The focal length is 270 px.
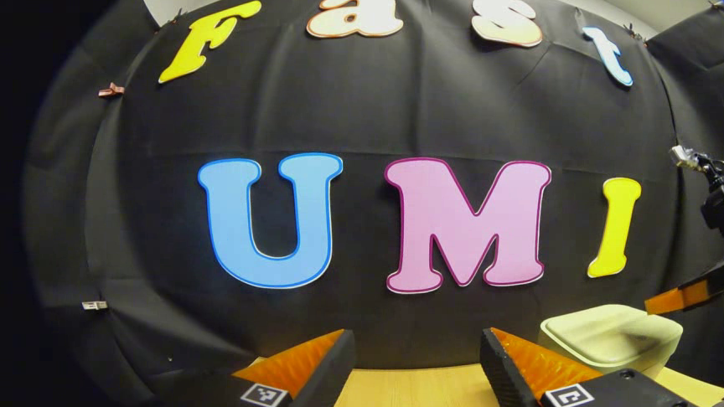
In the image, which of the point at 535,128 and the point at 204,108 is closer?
the point at 535,128

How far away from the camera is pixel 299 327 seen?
22.55 inches

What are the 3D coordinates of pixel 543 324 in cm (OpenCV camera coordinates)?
(29.6, 23.6, 33.3)

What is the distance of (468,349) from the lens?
536 millimetres

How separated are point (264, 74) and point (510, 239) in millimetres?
698

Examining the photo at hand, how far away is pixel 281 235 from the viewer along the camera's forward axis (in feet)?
1.749

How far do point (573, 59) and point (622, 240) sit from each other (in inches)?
23.57

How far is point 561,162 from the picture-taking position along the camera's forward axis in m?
0.484

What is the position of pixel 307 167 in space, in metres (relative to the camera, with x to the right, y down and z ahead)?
(-0.109, -0.081, 0.521)

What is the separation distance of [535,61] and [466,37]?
0.194 m

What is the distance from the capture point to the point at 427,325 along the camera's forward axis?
21.08 inches

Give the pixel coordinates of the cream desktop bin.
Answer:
[609,334]

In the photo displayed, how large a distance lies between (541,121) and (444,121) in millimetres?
242

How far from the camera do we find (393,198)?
0.515 metres

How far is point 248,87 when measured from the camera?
1.769 feet

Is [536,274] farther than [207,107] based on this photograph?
No

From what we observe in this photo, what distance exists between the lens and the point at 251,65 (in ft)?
1.776
